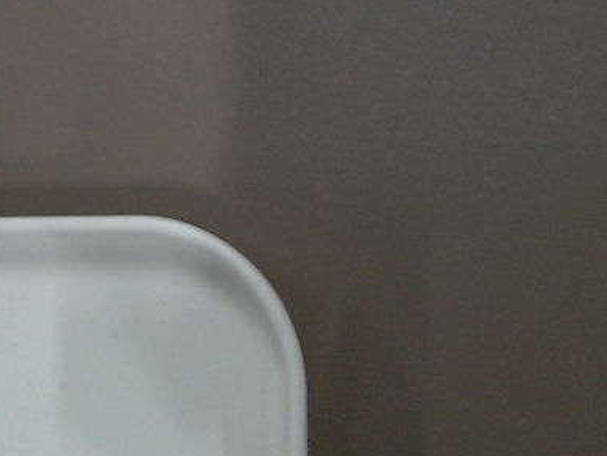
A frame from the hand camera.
Prompt: What distance separates point (11, 362) from the camera? Give it in mm. Digits only.
Response: 165

Prompt: Point (117, 267) — depth? Give it in mm. Digits only.
Response: 162

Prompt: camera to point (76, 272) distance pls
Give it in mm. Digits only.
Response: 163

Prompt: What's the straight distance from point (11, 362) over to point (506, 303)? Give it in mm. Digits only.
Response: 110

Prompt: depth of point (506, 303)
Give it in mm. Digits only.
Response: 156

Prompt: Depth estimate for point (357, 95), please. Give it in mm. Digits only.
Response: 158

Prompt: please estimate depth for point (323, 205)
Give it in mm. Digits only.
Response: 160

Prompt: Tell me how far into the scene point (341, 38) sits, measured from the camera. Give it in mm. Digits only.
Response: 158

